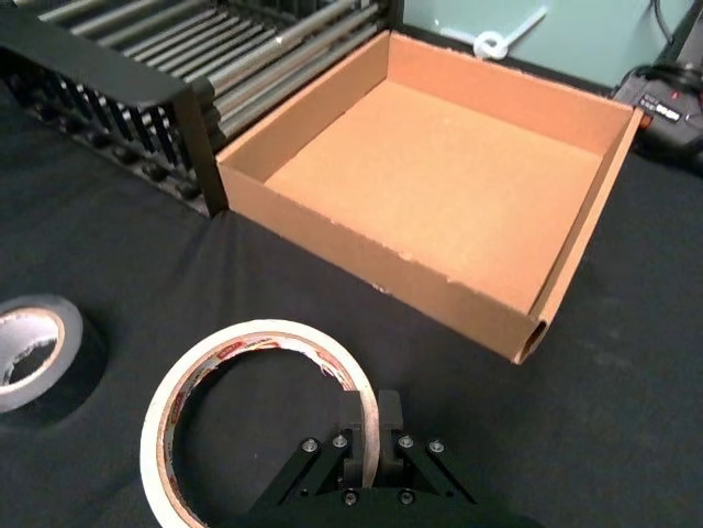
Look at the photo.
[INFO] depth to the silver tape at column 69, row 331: 0.196 m
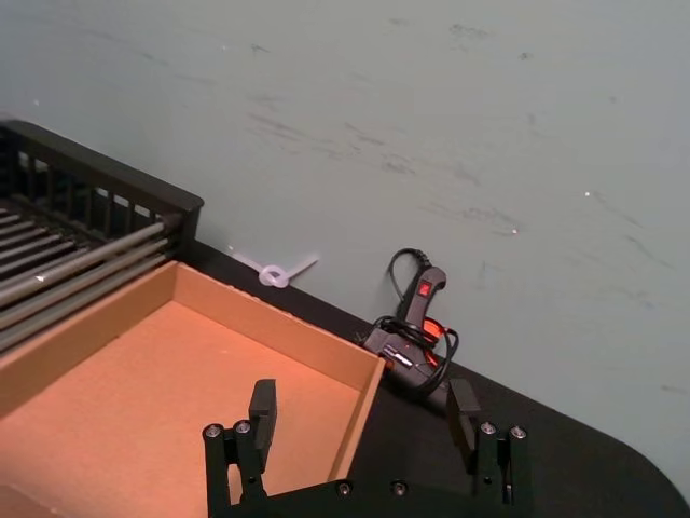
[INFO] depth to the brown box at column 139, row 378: 0.298 m
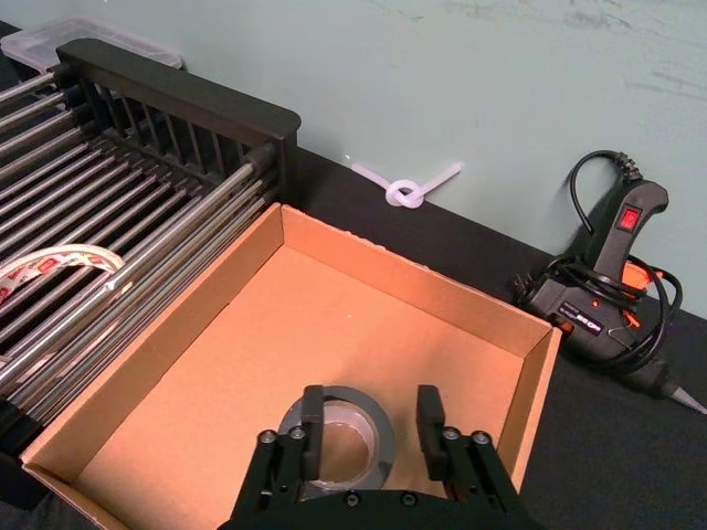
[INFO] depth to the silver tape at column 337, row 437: 0.240 m
